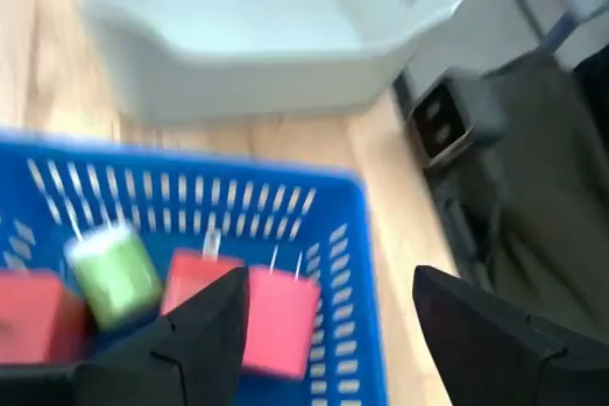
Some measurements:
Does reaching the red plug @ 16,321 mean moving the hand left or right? Left.
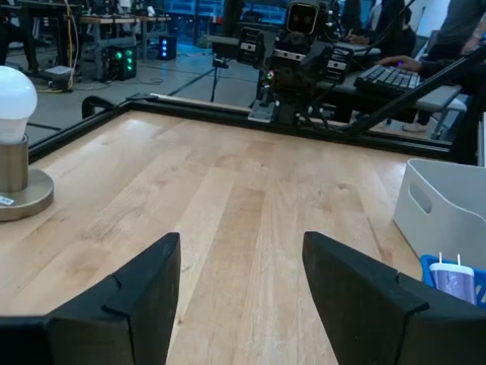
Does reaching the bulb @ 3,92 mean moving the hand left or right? Left.
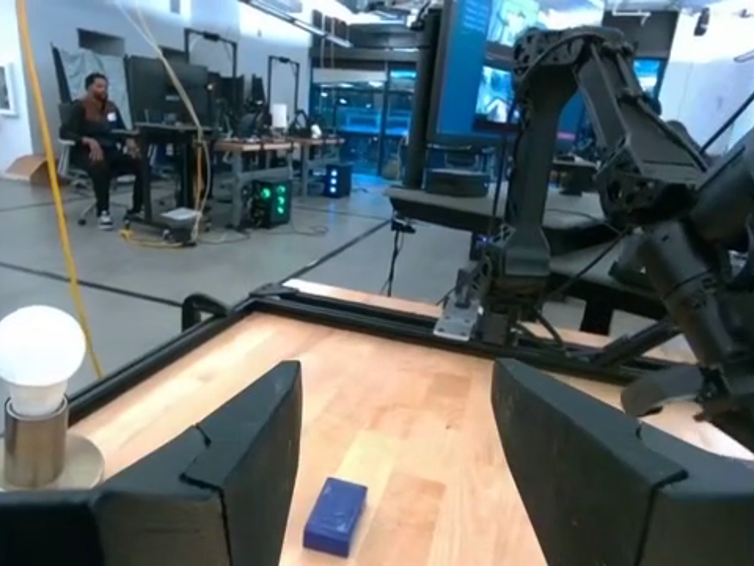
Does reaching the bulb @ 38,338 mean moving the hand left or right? Left.
